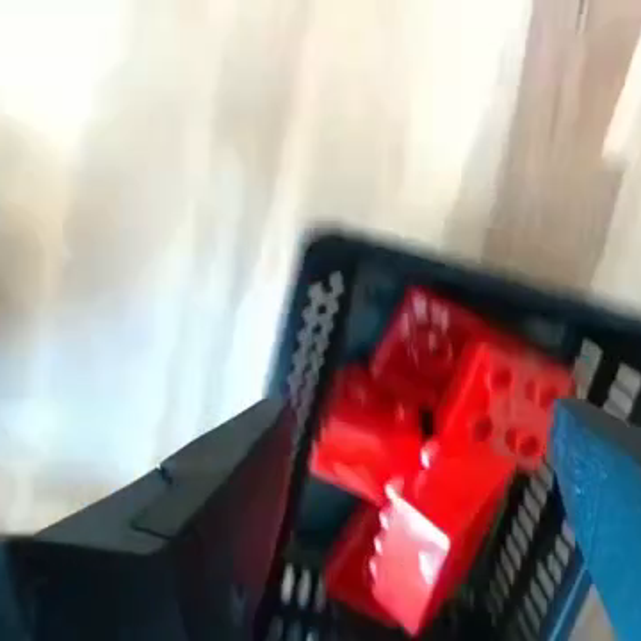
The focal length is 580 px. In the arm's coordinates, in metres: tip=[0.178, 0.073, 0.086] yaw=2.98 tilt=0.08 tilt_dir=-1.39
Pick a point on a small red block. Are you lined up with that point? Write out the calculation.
Small red block: pixel (433, 330)
Spot straight below the gripper: (417, 311)
Gap right in the image ≈ 0.006 m
Gap up in the image ≈ -0.007 m
Image right, in the arm's axes = (cos(yaw), sin(yaw)) = (cos(2.98), sin(2.98)) = (-0.987, 0.161)
Image up, in the arm's axes = (-sin(yaw), cos(yaw)) = (-0.161, -0.987)
Move = gap right * image right + gap up * image up = 0.006 * (-0.987, 0.161) + (-0.007) * (-0.161, -0.987) = (-0.005, 0.008) m
Target = tip + move = (0.178, 0.073) + (-0.005, 0.008) = (0.173, 0.081) m
Length of the move = sqrt((-0.005)^2 + 0.008^2) = 0.009 m
Lined up (within 0.02 m)? 0.009 < 0.02, so yes
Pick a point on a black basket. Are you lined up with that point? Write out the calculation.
Black basket: pixel (622, 349)
Spot straight below the gripper: (417, 311)
Gap right in the image ≈ 0.065 m
Gap up in the image ≈ -0.010 m
Image right, in the arm's axes = (cos(yaw), sin(yaw)) = (cos(2.98), sin(2.98)) = (-0.987, 0.161)
Image up, in the arm's axes = (-sin(yaw), cos(yaw)) = (-0.161, -0.987)
Move = gap right * image right + gap up * image up = 0.065 * (-0.987, 0.161) + (-0.010) * (-0.161, -0.987) = (-0.063, 0.020) m
Target = tip + move = (0.178, 0.073) + (-0.063, 0.020) = (0.115, 0.093) m
Length of the move = sqrt((-0.063)^2 + 0.020^2) = 0.066 m
Lined up (within 0.02 m)? 0.066 >= 0.02, so no
